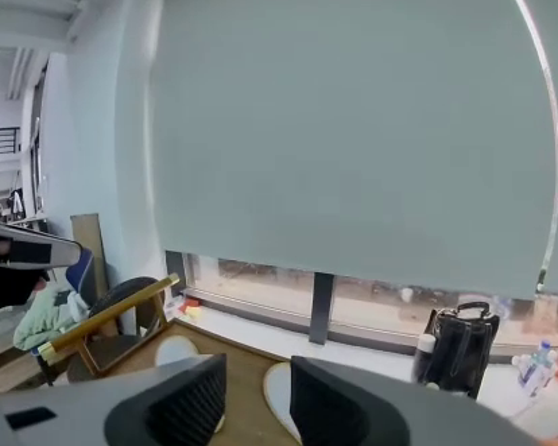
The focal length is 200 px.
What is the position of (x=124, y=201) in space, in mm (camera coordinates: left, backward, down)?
(782, -886, -137)

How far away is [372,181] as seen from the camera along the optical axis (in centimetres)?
63.2

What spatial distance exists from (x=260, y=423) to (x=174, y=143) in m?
1.109

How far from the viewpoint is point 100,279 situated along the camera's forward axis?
1.054 metres

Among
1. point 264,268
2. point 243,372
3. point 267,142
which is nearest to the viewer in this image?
point 243,372

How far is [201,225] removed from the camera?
0.909 meters

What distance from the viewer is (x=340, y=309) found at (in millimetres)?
957

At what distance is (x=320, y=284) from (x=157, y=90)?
1.280 metres

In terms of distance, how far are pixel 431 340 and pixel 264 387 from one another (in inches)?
24.76

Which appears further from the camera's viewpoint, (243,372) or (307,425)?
(243,372)

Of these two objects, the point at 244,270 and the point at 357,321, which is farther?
the point at 244,270

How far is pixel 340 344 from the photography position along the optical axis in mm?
810

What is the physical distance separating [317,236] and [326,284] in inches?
8.12

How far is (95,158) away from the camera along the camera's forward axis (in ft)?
3.024

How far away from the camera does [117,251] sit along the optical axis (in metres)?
0.933

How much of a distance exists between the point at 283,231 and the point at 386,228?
0.353 metres

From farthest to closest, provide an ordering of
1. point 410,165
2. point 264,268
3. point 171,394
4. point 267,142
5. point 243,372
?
point 264,268 > point 267,142 > point 410,165 > point 243,372 > point 171,394

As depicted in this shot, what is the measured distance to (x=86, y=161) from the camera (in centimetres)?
97.6

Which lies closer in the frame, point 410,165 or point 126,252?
point 410,165

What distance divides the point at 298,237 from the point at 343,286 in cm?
40.9

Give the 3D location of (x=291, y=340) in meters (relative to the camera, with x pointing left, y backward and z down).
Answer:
(-0.068, -0.845, 0.538)

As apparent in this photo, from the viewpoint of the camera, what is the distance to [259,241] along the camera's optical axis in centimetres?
80.5

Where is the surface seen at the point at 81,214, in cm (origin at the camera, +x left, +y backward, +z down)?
(141.8, -110.6, -11.7)
